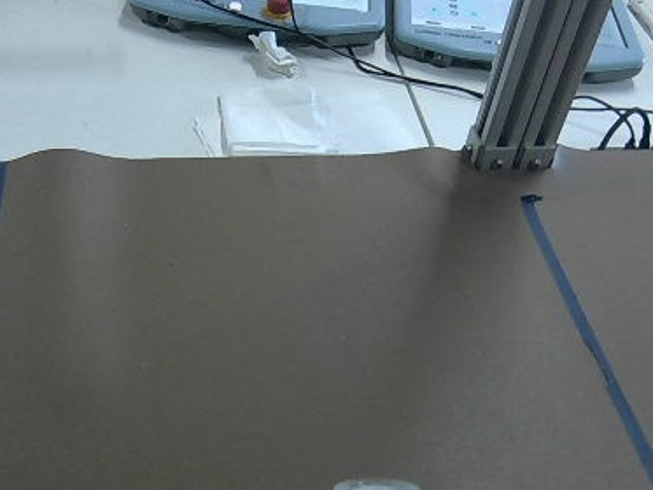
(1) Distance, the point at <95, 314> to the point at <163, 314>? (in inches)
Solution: Approximately 1.7 in.
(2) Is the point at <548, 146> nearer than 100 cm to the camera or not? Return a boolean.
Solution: true
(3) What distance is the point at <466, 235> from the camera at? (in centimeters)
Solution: Estimated at 61.2 cm.
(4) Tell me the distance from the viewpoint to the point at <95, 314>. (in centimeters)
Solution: It's 51.9 cm away.
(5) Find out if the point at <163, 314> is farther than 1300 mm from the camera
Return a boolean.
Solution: false
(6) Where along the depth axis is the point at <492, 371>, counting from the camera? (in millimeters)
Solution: 521 mm from the camera.
